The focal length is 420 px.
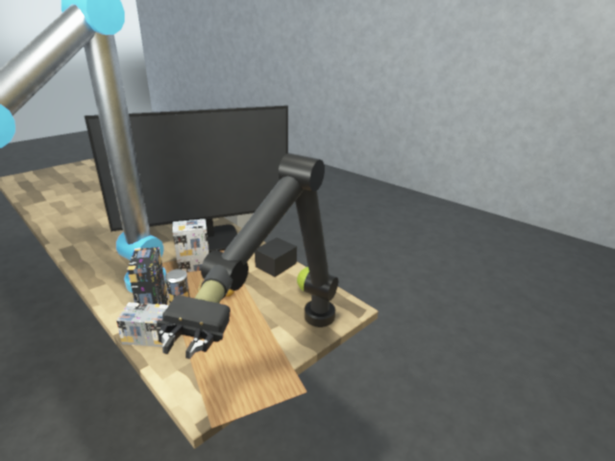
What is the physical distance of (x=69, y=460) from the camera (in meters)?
1.43

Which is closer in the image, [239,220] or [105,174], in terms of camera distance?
[105,174]

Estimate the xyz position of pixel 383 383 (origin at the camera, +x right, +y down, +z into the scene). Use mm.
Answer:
(321, 643, 1751)

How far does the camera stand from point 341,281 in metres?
2.38

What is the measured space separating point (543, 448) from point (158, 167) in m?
1.66

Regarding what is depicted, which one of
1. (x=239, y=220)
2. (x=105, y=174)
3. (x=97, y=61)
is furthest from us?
(x=239, y=220)

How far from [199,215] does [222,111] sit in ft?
1.17

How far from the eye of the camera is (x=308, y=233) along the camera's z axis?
90.7cm

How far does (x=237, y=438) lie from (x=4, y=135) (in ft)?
4.04

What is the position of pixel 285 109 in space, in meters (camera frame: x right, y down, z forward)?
(-0.070, -0.388, 1.344)

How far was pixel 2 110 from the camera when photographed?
29.77 inches

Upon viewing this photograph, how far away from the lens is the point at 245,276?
2.736ft

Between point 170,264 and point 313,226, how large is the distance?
2.101ft

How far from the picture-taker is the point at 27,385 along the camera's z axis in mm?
1697

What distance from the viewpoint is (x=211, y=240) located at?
1452 millimetres

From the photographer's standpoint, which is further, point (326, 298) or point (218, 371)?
point (326, 298)

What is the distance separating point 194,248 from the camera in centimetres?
126.3

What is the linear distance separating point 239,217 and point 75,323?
3.246ft

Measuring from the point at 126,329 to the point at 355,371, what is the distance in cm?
109.6

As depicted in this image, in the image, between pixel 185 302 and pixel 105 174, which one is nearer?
pixel 185 302

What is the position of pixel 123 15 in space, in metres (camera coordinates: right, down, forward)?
(-0.399, -0.466, 0.905)

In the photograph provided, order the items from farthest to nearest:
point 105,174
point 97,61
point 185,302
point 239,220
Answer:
point 239,220
point 105,174
point 97,61
point 185,302

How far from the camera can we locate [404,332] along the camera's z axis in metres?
2.03
